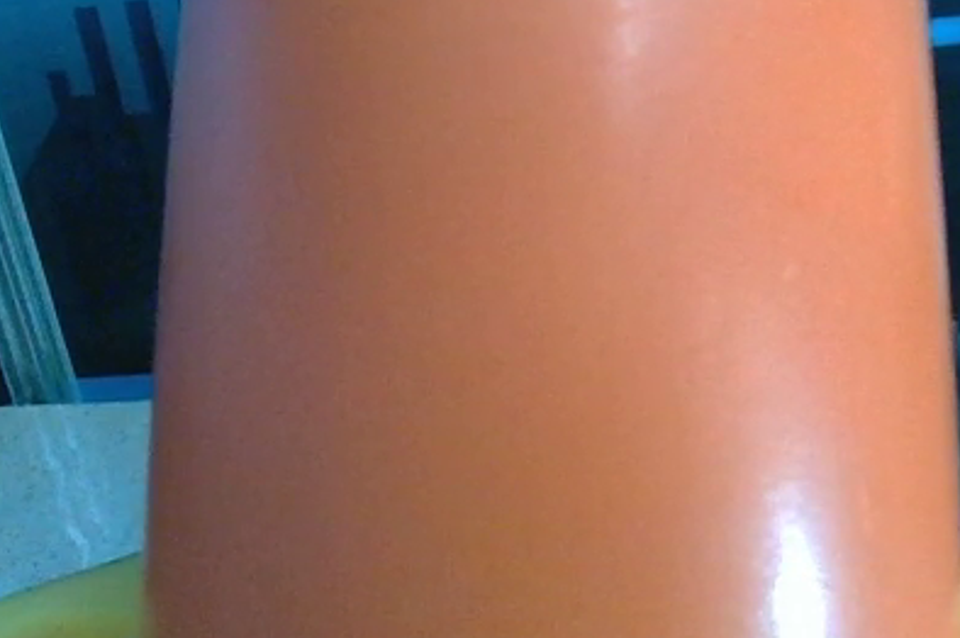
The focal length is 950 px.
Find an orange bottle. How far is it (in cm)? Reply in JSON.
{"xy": [556, 473], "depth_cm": 4.6}
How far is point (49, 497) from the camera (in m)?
0.606
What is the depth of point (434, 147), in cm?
5.0
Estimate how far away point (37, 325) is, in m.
0.785
